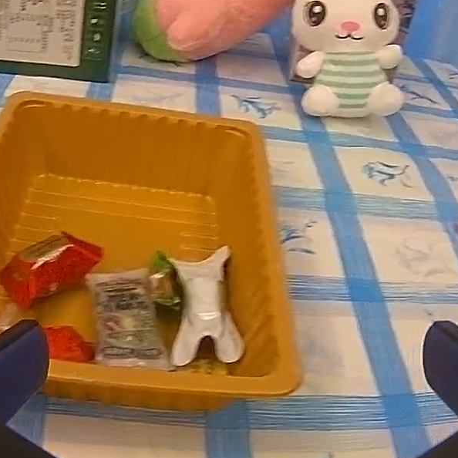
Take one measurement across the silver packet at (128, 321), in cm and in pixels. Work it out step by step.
True size ~ 3.9 cm
Edge pixels: (95, 326), (157, 318)
Size in pixels = sqrt((157 - 95)**2 + (326 - 318)**2) = 63 px
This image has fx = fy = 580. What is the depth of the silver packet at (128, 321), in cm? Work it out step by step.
Distance from the camera = focal length * true size / size in pixels = 580 * 3.9 / 63 = 35.9 cm
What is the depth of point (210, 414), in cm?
32.6
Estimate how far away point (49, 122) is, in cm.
46.0
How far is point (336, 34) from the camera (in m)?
0.612
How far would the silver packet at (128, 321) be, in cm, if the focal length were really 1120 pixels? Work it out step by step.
Distance from the camera = focal length * true size / size in pixels = 1120 * 3.9 / 63 = 69.3 cm
